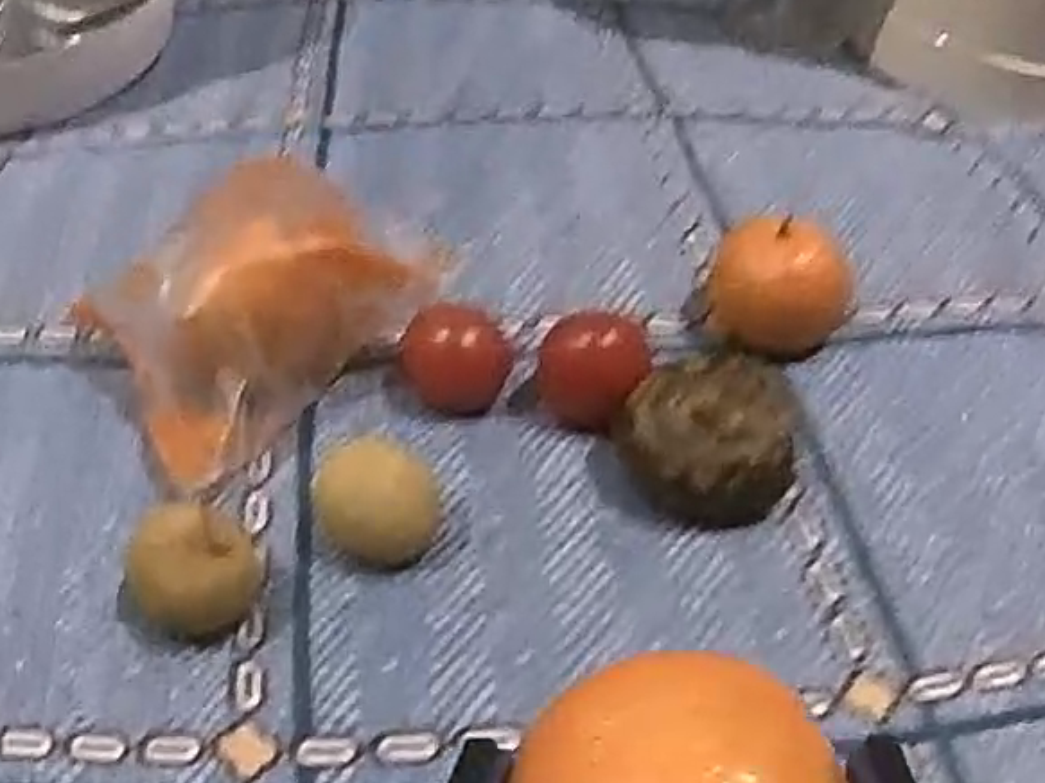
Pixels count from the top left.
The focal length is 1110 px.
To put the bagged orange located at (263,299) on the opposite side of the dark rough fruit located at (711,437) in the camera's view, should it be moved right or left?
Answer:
Right.
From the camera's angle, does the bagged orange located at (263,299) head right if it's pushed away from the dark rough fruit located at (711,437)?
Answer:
No.
